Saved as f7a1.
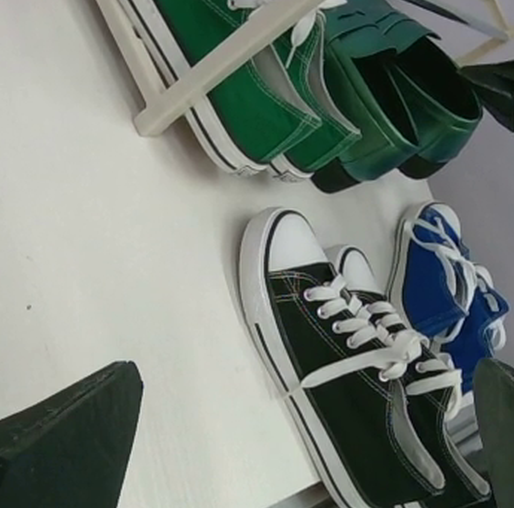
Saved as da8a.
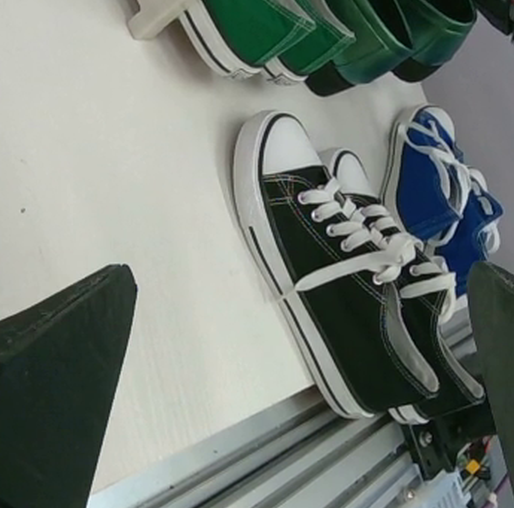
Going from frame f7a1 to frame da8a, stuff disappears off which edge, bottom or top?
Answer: Top
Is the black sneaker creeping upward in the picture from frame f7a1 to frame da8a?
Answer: Yes
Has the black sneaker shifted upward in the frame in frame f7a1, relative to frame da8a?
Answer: No
